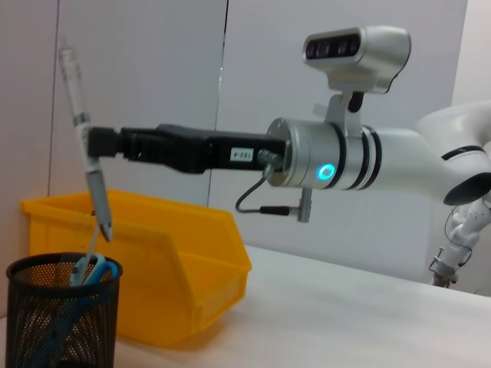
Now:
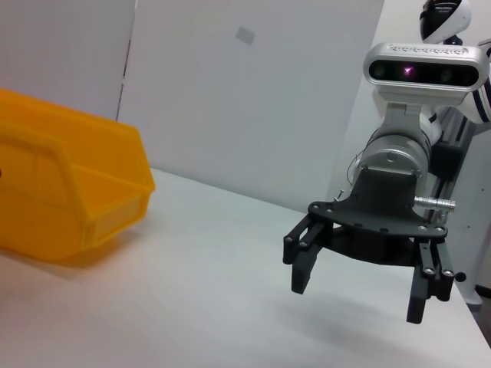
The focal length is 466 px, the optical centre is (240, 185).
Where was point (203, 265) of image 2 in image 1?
[307, 342]
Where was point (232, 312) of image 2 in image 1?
out of view
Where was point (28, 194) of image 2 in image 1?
[141, 283]
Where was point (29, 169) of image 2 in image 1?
[142, 261]
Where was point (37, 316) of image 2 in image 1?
out of view
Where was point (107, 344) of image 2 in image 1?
out of view
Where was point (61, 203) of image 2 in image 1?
[171, 290]
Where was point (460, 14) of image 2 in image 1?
out of view
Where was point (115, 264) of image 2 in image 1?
[222, 345]
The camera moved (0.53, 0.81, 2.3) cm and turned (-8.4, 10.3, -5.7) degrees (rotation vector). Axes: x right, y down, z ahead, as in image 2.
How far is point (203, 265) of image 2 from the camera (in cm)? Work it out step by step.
Same point in image 1: (307, 342)
Lens distortion: small
With the camera's turn undone = (307, 342) rotated by (8.4, -10.3, 5.7) degrees = (210, 270)
Parallax in x = 210 - 203 = 7 px, too small to triangulate
Depth by eye ≈ 50.5 cm
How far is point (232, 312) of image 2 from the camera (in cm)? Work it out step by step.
Same point in image 1: out of view, so can't triangulate
Depth by eye ≈ 42.5 cm
